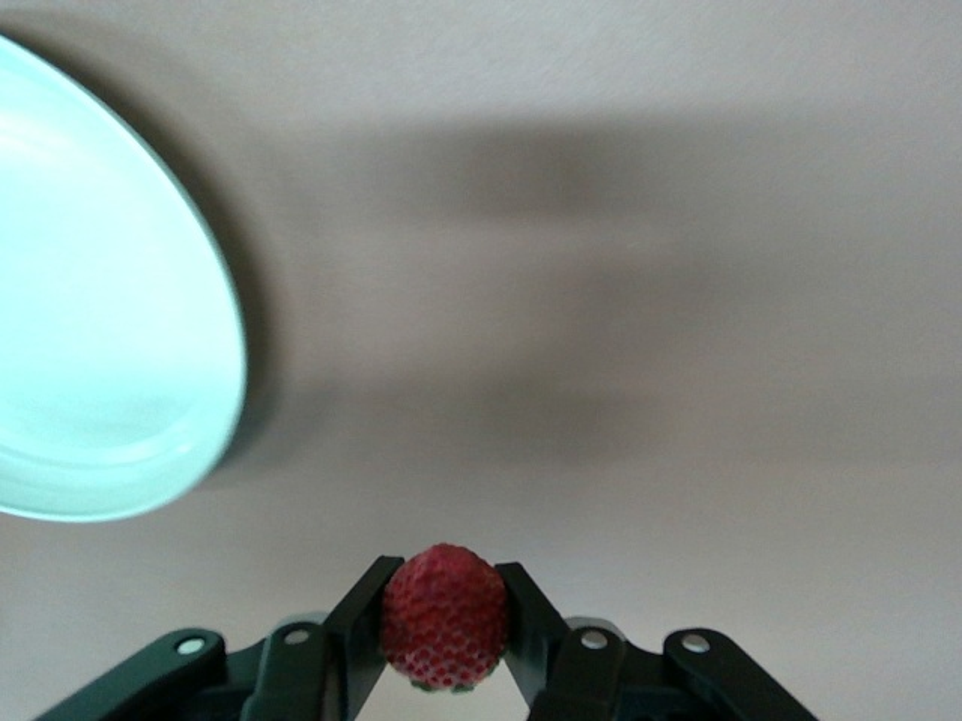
Determine the physical width of the strawberry. In centimeters, please. No need to be exact. Write numbers in words. three centimetres
Estimate the real-world distance between the plate seen at (125, 364) and the strawberry seen at (445, 600). In centimeters, please. No need to be exact. Write numbers in words. nineteen centimetres
